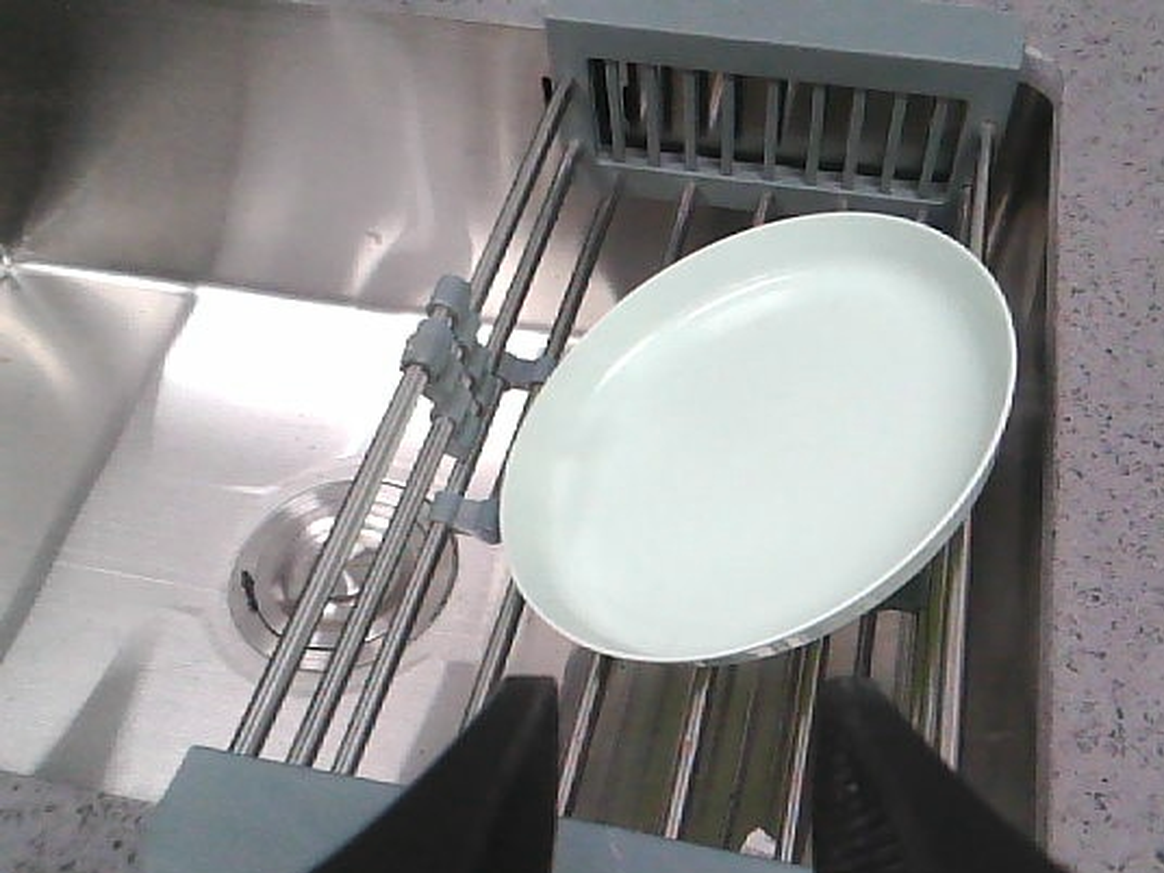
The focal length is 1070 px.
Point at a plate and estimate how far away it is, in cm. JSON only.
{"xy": [765, 439], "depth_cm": 36.0}
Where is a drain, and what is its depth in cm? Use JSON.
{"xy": [276, 559], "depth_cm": 51.8}
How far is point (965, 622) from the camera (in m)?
0.281
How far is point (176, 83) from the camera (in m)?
0.509
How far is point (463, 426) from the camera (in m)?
0.384
